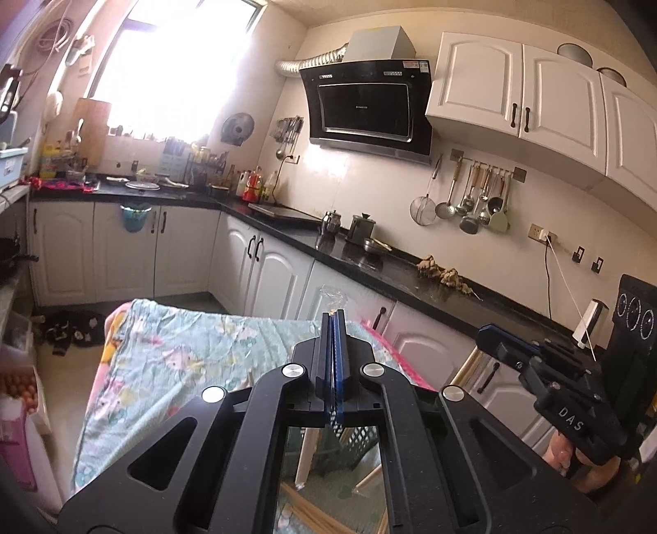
Measured from the camera, the farther of the range hood at x=365, y=107 and the cloth-covered table at x=172, y=349 is the range hood.
Measured from the camera, the farther of the point at x=470, y=205 and the point at x=258, y=214 is the point at x=258, y=214.
Measured from the camera, the farther of the point at x=447, y=88 and the point at x=335, y=44 is the point at x=335, y=44.
Measured from the camera, the farther of the point at x=322, y=249 and the point at x=258, y=365 is the point at x=322, y=249.
The point at x=167, y=91 has a depth from the camera of 51 inches.
In the real scene, the cloth-covered table at x=172, y=349 and the range hood at x=365, y=107 are separated by 58 inches, point to point.
